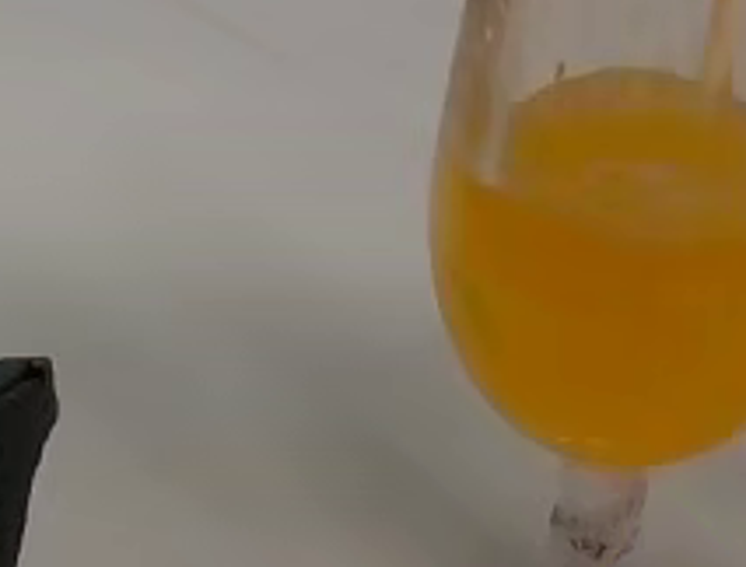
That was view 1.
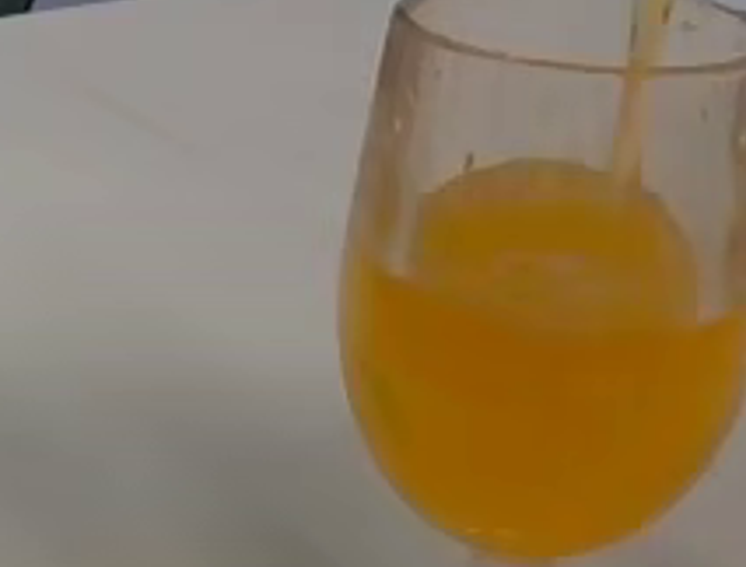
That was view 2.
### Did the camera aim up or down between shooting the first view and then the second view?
up

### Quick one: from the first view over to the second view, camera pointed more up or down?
up

